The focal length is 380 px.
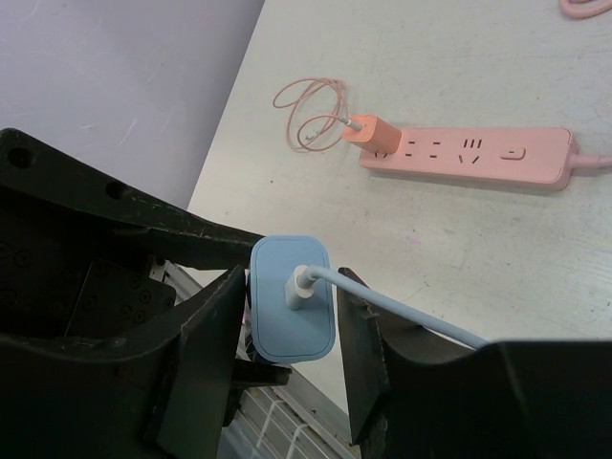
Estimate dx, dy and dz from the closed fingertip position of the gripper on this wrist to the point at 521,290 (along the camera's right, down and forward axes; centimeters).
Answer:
(17.8, 2.7, 14.7)

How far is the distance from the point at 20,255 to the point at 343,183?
37.1cm

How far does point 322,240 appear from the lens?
47.1 centimetres

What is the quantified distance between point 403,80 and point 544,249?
0.255m

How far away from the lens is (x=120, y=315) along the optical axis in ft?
0.564

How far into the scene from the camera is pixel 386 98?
0.452 m

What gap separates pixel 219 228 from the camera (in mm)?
154

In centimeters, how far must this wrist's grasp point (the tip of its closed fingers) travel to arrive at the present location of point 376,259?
26.8

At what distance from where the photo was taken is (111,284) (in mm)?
169

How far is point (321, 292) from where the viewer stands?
0.411ft

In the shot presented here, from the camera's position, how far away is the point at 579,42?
31.1 cm

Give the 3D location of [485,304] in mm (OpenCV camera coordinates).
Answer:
(151, 58, 314)

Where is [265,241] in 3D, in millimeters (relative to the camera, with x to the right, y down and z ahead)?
(-14, 2, 131)

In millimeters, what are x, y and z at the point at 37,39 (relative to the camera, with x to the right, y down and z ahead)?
(-434, -316, 599)

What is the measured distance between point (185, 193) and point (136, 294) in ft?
2.180

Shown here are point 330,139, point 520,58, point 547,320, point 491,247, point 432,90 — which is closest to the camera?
point 547,320

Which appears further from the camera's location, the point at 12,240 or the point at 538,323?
the point at 538,323

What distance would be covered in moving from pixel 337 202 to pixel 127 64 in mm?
506

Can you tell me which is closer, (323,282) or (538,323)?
(323,282)

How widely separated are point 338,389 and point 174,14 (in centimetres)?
72.6

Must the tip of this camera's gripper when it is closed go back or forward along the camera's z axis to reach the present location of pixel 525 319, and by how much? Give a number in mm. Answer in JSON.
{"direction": "forward", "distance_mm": 139}

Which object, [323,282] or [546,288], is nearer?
[323,282]

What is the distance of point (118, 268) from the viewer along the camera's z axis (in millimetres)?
173

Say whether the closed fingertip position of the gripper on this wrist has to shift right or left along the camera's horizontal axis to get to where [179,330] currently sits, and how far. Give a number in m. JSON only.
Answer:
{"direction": "left", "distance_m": 0.022}

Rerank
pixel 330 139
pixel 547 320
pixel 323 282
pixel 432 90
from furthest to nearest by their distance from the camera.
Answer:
pixel 330 139, pixel 432 90, pixel 547 320, pixel 323 282

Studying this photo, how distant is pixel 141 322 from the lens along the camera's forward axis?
7.11 inches

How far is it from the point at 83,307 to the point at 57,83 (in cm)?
64.0
